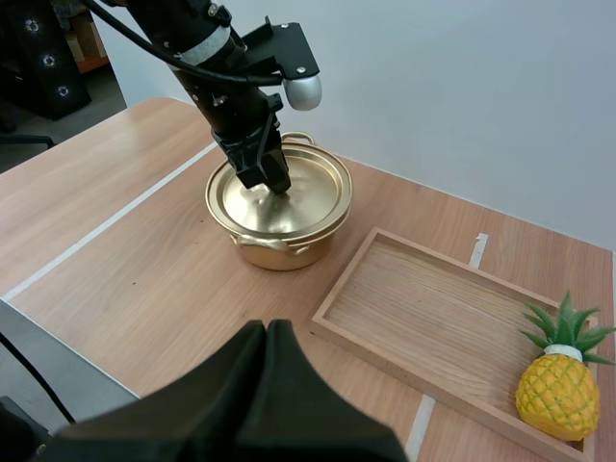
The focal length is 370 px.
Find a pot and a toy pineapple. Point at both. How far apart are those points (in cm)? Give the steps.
Pot: at (279, 213), depth ≈ 41.6 cm
Toy pineapple: at (556, 383), depth ≈ 30.1 cm
Offset in the image plane ≈ 27.7 cm
Depth offset = 41.6 − 30.1 = 11.5 cm
Straight-line distance = √(offset in the image plane² + depth offset²) = √(27.7² + 11.5²) = 30.0 cm
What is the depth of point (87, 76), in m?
2.281
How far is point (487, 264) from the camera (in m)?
0.472
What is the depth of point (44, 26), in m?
1.690
